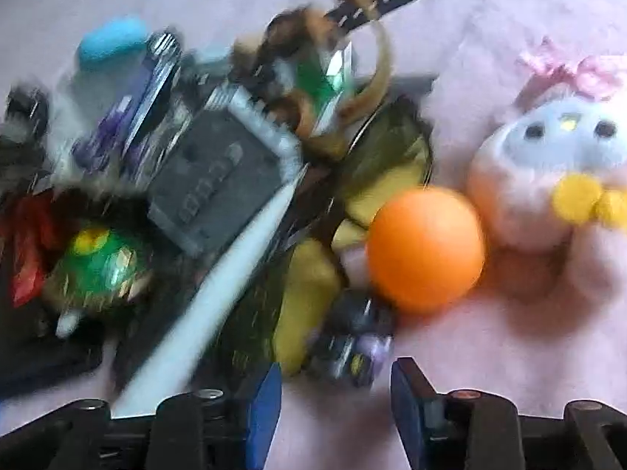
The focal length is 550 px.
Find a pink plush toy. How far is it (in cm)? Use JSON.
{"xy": [580, 161], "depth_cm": 16.2}
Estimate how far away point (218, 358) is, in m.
0.195
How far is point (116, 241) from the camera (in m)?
0.220
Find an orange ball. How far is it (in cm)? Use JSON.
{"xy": [424, 249], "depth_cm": 17.6}
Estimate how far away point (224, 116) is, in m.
0.199
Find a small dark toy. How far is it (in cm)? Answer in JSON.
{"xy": [354, 344], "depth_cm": 17.7}
